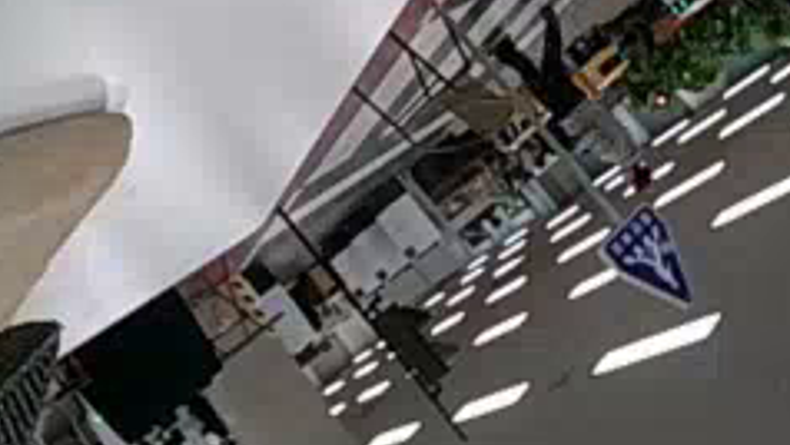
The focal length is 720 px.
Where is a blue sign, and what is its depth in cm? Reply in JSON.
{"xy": [638, 250], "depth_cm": 351.2}
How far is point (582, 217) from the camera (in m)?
9.191
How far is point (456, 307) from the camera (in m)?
9.501
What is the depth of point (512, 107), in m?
4.161
